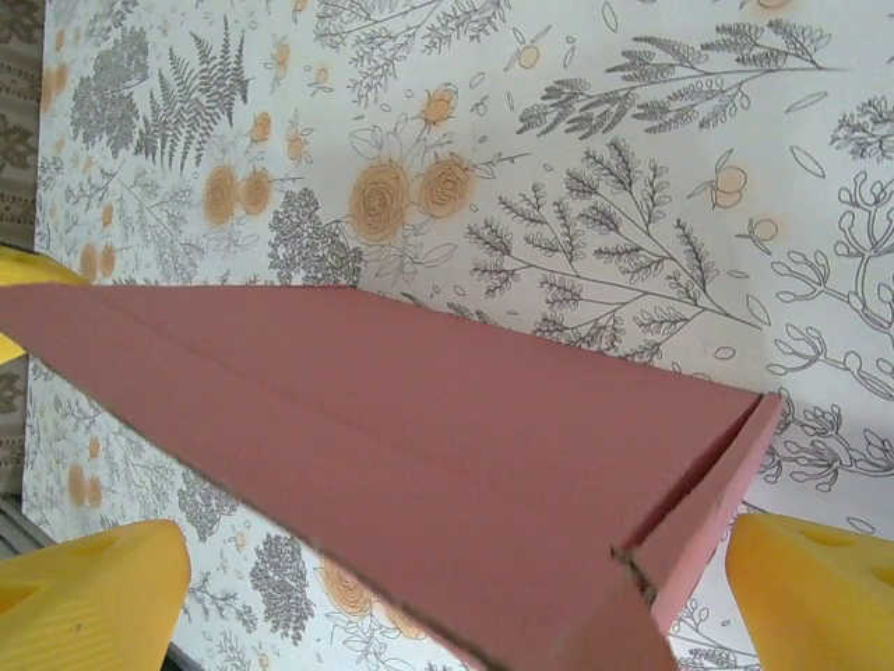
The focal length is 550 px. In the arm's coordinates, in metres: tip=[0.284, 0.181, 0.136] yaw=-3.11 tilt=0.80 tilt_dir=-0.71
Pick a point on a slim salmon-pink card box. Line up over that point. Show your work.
Slim salmon-pink card box: at (535, 492)
Going straight down, the gripper lands at: (665, 451)
Offset right in the picture ≈ 0.016 m (measured parallel to the ground, though from here the point appears left of the landing spot)
Offset up in the picture ≈ 0.010 m (measured parallel to the ground, though from here the point appears below the landing spot)
Picture right, in the arm's axes = (cos(yaw), sin(yaw)) = (cos(-3.11), sin(-3.11)) = (-1.000, -0.032)
Picture up, in the arm's axes = (-sin(yaw), cos(yaw)) = (0.032, -1.000)
Move = offset right · picture right + offset up · picture up = 0.016 · (-1.000, -0.032) + 0.010 · (0.032, -1.000) = (-0.016, -0.011) m
Target = tip + move = (0.284, 0.181) + (-0.016, -0.011) = (0.268, 0.170) m
Length of the move = √((-0.016)² + (-0.011)²) = 0.019 m
Lined up already (within 0.02 m)? 0.019 < 0.02, so yes
